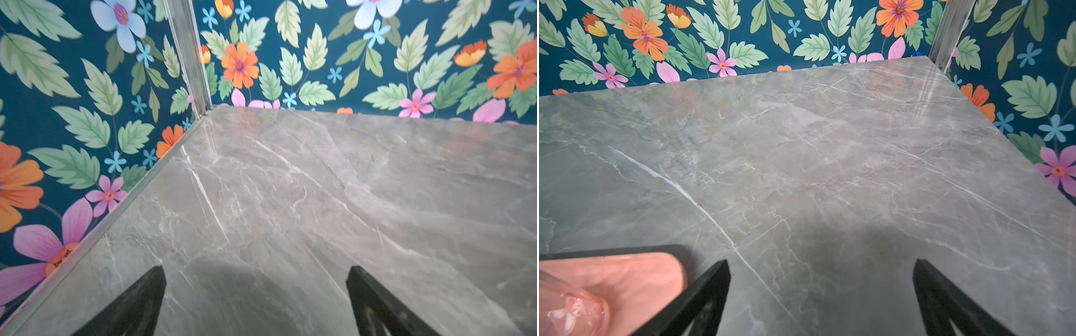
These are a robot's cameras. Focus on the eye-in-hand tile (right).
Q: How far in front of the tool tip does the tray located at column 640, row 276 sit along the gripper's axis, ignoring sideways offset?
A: roughly 4.3 cm
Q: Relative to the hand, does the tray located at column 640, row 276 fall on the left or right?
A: left
